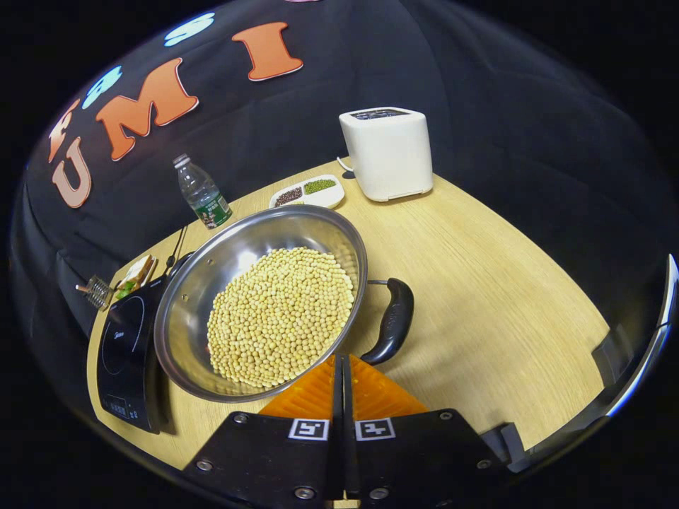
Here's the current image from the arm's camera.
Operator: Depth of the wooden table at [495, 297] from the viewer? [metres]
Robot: Approximately 0.182 m
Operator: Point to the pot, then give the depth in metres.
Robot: [198, 297], 0.259 m
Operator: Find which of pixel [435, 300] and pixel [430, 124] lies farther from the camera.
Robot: Pixel [430, 124]
